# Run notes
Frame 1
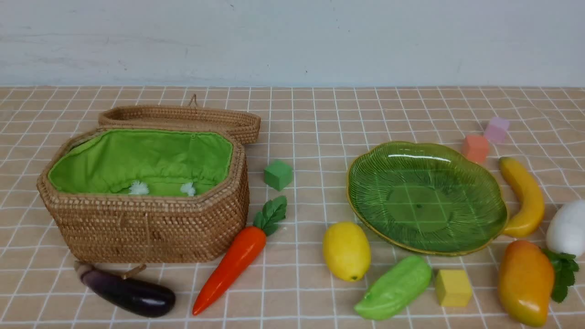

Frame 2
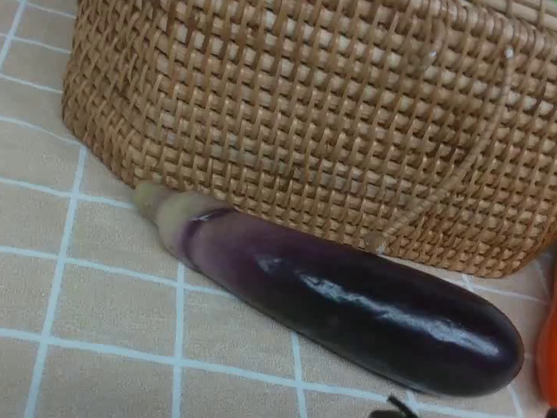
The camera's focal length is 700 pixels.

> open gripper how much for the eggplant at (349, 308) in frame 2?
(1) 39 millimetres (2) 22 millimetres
1
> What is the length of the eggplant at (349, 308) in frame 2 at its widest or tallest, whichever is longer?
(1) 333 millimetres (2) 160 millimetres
2
